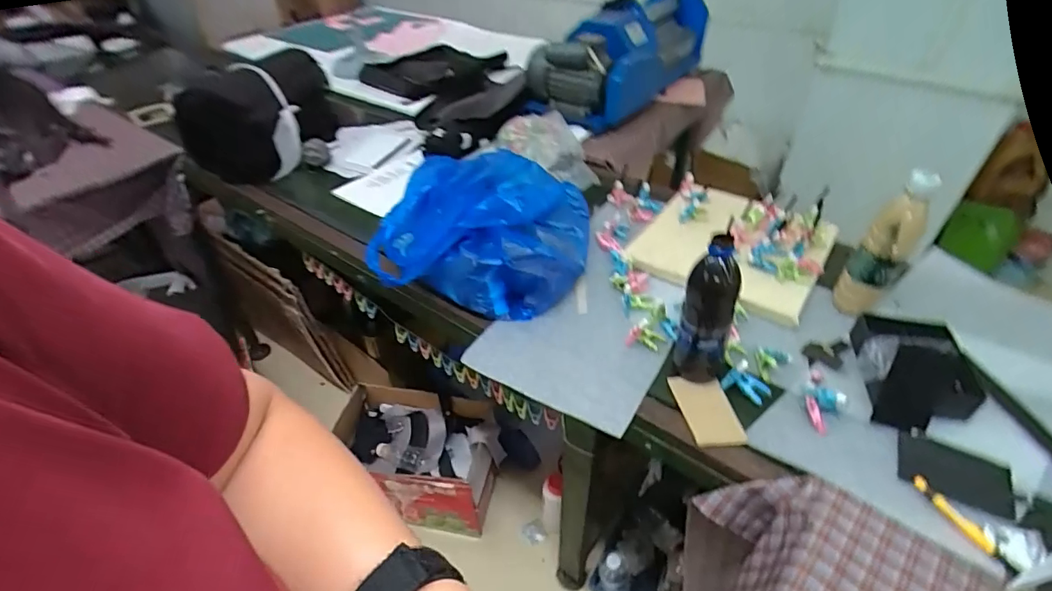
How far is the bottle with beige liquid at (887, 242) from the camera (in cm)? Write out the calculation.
Edge pixels: (936, 173), (846, 314)
Physical span ≈ 24.8 cm
Span in pixels = √((936 − 846)² + (314 − 173)²) = 167 px
Focal length ≈ 500 px
Depth = focal length × physical span / span in pixels = 500 × 24.8 / 167 = 74.3 cm
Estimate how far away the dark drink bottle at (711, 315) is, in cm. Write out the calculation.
Edge pixels: (729, 230), (694, 382)
Physical span ≈ 20.2 cm
Span in pixels = √((729 − 694)² + (382 − 230)²) = 156 px
Depth = focal length × physical span / span in pixels = 500 × 20.2 / 156 = 64.7 cm
